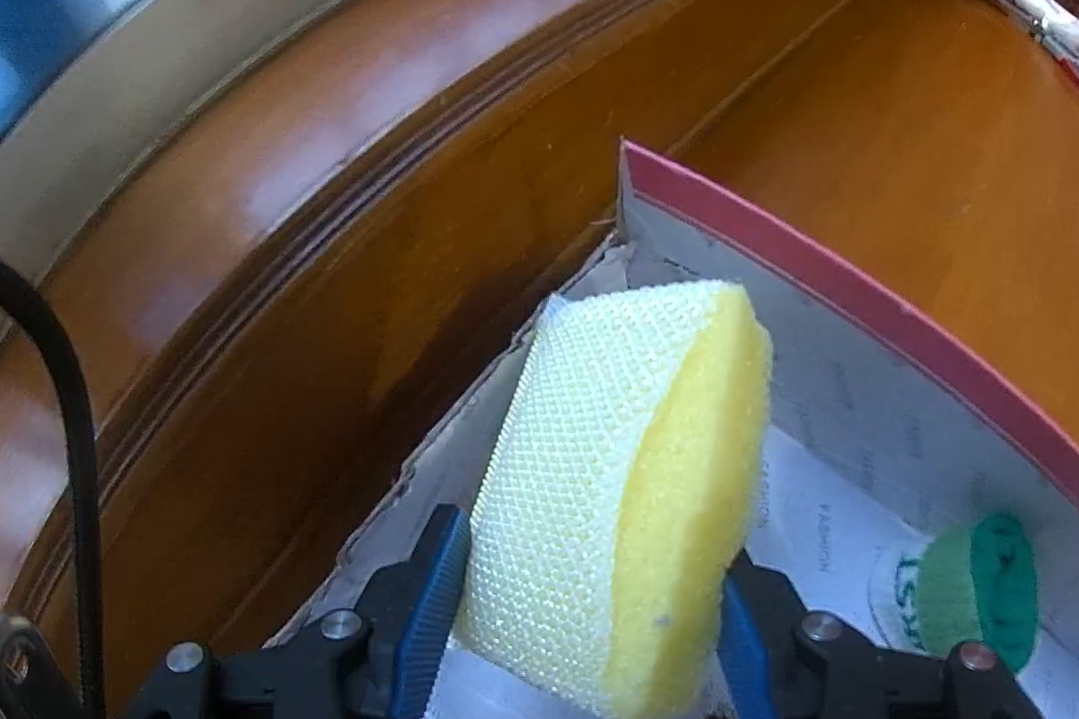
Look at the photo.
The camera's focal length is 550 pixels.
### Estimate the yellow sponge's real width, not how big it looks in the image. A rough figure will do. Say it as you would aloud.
Five centimetres

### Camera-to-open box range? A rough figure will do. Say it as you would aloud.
Ten centimetres

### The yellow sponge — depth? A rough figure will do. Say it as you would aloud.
Nine centimetres

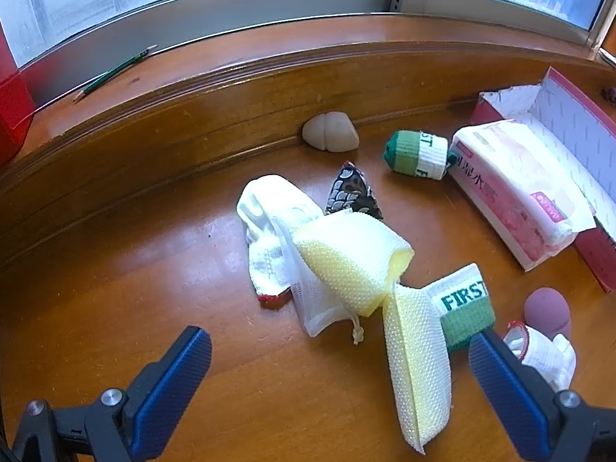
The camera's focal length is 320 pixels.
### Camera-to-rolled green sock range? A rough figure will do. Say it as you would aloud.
Twenty-seven centimetres

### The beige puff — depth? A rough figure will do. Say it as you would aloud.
Twenty-nine centimetres

